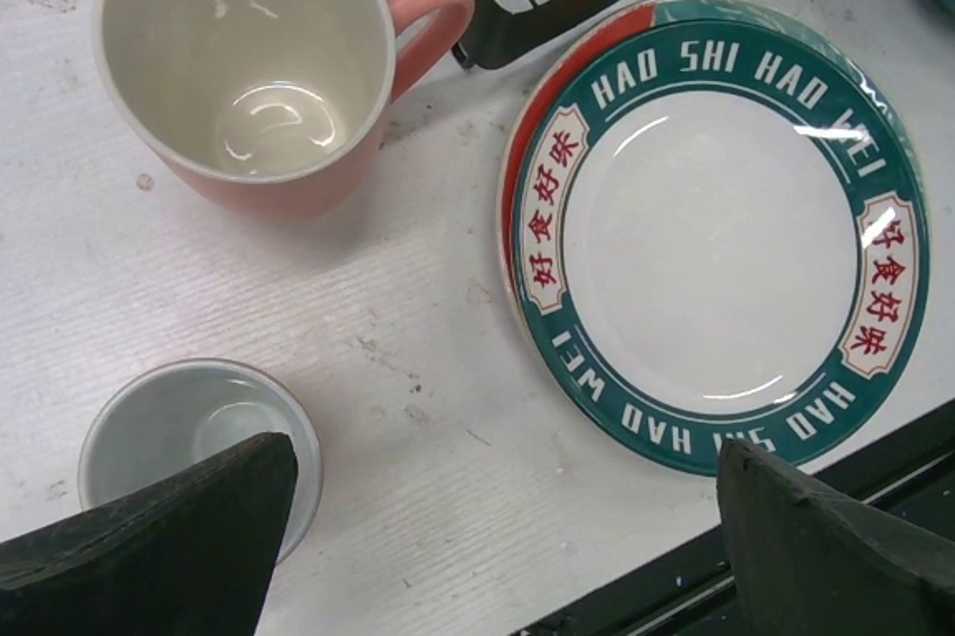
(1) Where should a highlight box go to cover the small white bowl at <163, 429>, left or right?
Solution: left
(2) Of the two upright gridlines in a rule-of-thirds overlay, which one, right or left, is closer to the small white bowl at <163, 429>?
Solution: left
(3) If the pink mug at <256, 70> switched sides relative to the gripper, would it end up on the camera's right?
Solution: yes
